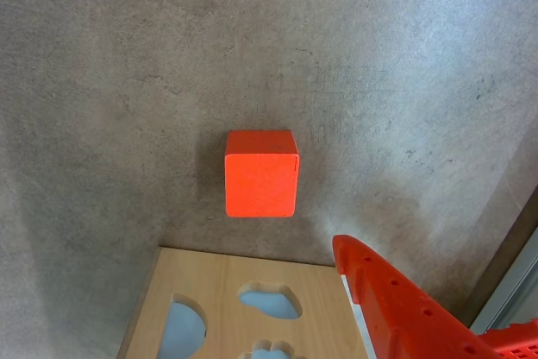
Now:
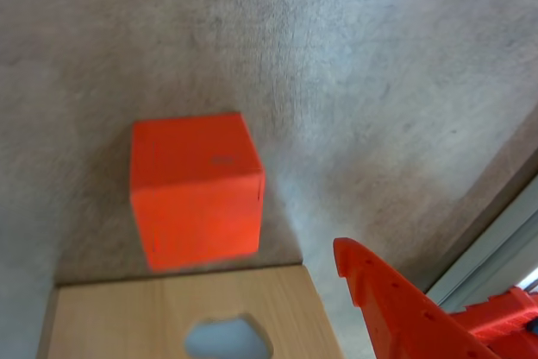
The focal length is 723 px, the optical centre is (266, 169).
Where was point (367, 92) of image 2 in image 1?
[376, 124]
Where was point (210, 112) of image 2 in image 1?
[272, 129]
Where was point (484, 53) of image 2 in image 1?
[460, 102]
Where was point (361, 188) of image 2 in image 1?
[382, 201]
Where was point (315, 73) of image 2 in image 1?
[339, 108]
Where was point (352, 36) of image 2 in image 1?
[361, 84]
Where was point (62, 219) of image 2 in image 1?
[178, 195]
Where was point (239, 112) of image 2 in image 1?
[290, 130]
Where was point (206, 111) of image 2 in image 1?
[269, 128]
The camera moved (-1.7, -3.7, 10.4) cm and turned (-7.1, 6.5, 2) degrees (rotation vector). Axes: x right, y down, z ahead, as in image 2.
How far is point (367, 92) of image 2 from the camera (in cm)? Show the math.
Match in image 1: (376, 124)
Lens distortion: small
Corrected for the turn = (376, 124) rotated by (7.1, -6.5, -2) degrees = (291, 31)
Disparity in x = 291 - 367 = -76 px
Pixels from centre = 291 - 266 = 25 px
Depth = (focal length * move right - pixels from centre * move ahead) / disparity = (723 * (-1.7) - 25 * 10.4) / (-76) = (-1229.1 - 260) / (-76) = -1489.1 / (-76) = 19.6 cm
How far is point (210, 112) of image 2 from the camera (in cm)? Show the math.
Match in image 1: (272, 129)
Lens distortion: small
Corrected for the turn = (272, 129) rotated by (7.1, -6.5, -2) degrees = (186, 39)
Disparity in y = 39 - 112 = -73 px
Pixels from centre = 39 - 169 = -130 px
Depth = (focal length * move down - pixels from centre * move ahead) / disparity = (723 * (-3.7) - (-130) * 10.4) / (-73) = (-2675.1 - (-1352)) / (-73) = -1323.1 / (-73) = 18.1 cm
